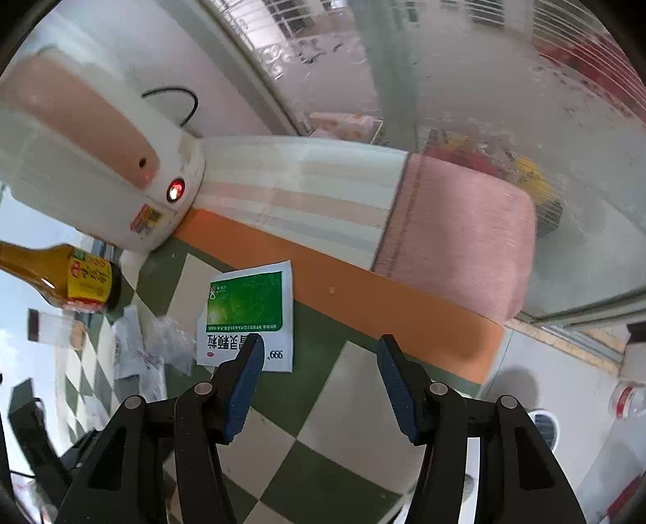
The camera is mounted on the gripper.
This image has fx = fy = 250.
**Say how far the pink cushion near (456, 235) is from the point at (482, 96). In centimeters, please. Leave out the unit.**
18.5

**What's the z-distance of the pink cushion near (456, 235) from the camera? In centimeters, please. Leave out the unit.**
12.6

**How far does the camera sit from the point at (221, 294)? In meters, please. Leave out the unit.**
0.170

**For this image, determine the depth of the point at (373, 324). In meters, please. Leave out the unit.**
0.129

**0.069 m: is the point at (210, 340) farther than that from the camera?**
Yes

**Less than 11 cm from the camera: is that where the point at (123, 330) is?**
No

